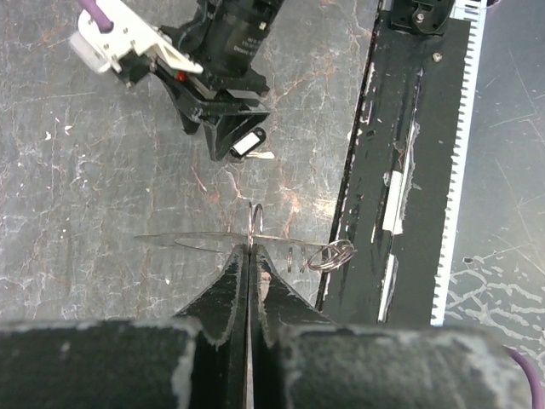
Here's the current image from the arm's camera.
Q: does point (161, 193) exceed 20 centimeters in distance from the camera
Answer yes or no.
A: yes
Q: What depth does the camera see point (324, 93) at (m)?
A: 0.446 meters
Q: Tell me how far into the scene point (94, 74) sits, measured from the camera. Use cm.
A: 44.2 centimeters
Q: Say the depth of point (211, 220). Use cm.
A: 40.8 centimeters
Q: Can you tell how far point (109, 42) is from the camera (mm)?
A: 211 millimeters
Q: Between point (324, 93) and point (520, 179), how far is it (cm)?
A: 24.3 centimeters
